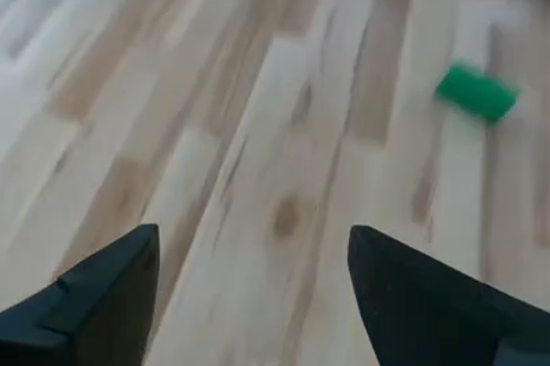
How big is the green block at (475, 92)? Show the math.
Actual span: about 6.4 cm
Edges: (445, 77), (509, 109)
Span in the image = sqrt((509 - 445)^2 + (109 - 77)^2) = 72 px
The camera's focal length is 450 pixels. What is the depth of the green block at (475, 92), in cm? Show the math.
Distance from the camera = focal length * actual span / span in the image = 450 * 6.4 / 72 = 40.0 cm
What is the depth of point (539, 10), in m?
0.51
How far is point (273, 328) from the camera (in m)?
0.32
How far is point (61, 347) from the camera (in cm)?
5.5
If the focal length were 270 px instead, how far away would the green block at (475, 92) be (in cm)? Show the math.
Distance from the camera = focal length * actual span / span in the image = 270 * 6.4 / 72 = 24.0 cm
